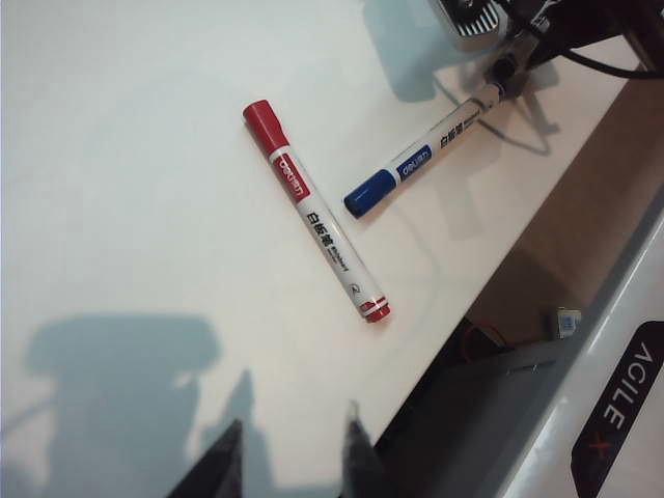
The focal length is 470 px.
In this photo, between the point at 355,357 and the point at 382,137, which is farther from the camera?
the point at 382,137

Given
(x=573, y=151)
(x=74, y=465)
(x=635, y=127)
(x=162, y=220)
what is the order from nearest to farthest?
(x=74, y=465)
(x=162, y=220)
(x=573, y=151)
(x=635, y=127)

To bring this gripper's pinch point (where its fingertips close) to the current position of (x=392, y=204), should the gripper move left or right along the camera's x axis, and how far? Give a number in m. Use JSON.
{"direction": "right", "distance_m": 0.041}

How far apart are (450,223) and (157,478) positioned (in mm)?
215

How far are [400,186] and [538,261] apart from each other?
96.1 centimetres

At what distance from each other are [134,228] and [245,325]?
78 mm

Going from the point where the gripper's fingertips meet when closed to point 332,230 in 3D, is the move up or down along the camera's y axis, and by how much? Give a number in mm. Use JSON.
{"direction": "up", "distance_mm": 49}

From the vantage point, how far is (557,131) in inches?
13.41

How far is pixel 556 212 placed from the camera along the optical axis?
47.07 inches

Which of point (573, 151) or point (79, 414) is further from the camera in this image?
point (573, 151)

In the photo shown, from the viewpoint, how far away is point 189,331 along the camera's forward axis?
246mm

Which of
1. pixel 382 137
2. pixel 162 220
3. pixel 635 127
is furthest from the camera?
pixel 635 127

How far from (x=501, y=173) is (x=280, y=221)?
0.508ft

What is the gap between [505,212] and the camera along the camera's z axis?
0.31m

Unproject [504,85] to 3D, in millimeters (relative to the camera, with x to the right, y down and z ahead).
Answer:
(112, -112, 322)

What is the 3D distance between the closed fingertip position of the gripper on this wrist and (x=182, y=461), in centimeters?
16.4

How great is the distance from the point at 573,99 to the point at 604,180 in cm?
105.0

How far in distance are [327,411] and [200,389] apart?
0.07m

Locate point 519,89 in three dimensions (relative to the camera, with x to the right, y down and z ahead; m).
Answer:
(0.129, -0.116, 0.342)

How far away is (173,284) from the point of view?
0.818 feet

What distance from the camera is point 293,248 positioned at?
10.63 inches

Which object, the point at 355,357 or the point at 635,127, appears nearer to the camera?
the point at 355,357

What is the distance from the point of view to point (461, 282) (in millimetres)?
291

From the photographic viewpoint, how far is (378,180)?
280mm

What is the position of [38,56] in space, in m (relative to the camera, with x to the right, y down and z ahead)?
(-0.168, -0.108, 0.262)

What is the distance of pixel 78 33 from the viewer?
0.27m

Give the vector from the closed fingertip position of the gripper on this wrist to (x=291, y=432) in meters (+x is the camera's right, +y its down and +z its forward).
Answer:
(-0.017, 0.056, 0.150)
